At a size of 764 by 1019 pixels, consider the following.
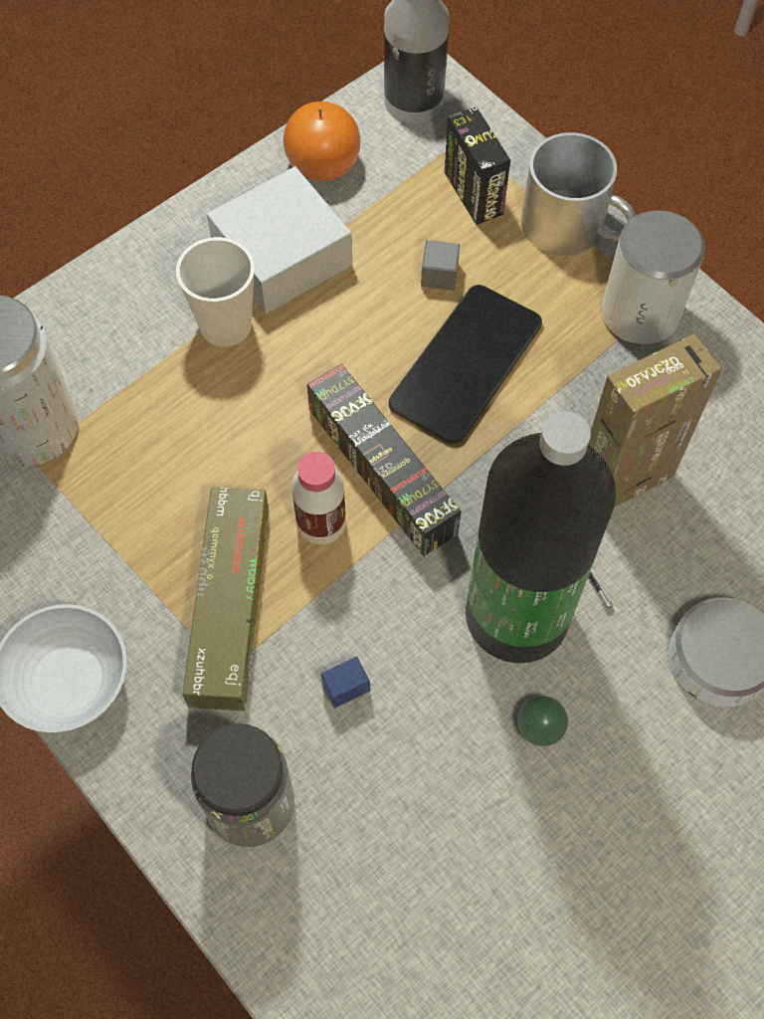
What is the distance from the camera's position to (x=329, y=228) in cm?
119.5

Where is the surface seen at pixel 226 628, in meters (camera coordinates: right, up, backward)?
(-0.126, -0.096, -1.039)

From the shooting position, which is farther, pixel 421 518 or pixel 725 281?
pixel 725 281

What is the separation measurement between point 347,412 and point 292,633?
197mm

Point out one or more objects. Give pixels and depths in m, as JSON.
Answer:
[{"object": "can", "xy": [652, 277], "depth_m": 1.105}]

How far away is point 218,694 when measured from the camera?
1.015 metres

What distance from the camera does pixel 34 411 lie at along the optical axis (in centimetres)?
106.8

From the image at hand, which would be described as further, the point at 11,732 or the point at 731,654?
the point at 11,732

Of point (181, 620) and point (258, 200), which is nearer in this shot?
point (181, 620)

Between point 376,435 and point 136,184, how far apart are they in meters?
1.506

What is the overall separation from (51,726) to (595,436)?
49.4 cm

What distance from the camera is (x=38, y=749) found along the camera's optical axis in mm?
1955

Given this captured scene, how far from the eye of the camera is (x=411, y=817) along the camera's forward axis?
1.009 metres

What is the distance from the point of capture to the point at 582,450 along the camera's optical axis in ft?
2.628

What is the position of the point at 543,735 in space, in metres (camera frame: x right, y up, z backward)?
(0.126, -0.177, -1.005)

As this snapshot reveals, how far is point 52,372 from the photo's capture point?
1.063m

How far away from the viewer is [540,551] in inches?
33.99

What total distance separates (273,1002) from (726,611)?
0.467 m
